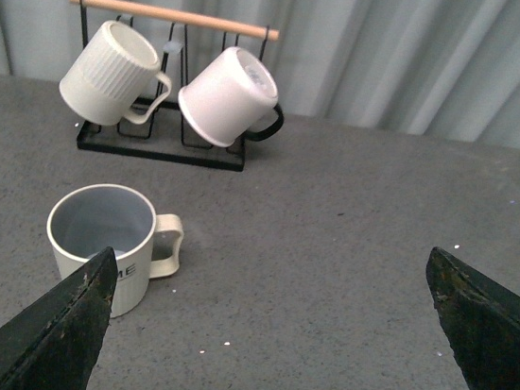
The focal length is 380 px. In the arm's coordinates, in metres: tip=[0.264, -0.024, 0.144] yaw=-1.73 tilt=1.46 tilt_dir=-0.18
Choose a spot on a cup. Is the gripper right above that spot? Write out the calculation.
Cup: at (95, 217)
Where the gripper would land: below the picture
Offset right in the picture: about -0.107 m
Offset up in the picture: about 0.183 m
Picture right, in the arm's axes = (cos(yaw), sin(yaw)) = (cos(-1.73), sin(-1.73)) = (-0.159, -0.987)
Picture up, in the arm's axes = (-sin(yaw), cos(yaw)) = (0.987, -0.159)
Move = offset right * picture right + offset up * picture up = -0.107 * (-0.159, -0.987) + 0.183 * (0.987, -0.159) = (0.198, 0.077) m
Goal = tip + move = (0.264, -0.024) + (0.198, 0.077) = (0.462, 0.053) m
Length of the move = sqrt(0.198^2 + 0.077^2) = 0.212 m
Lined up (within 0.02 m)? 0.212 >= 0.02, so no
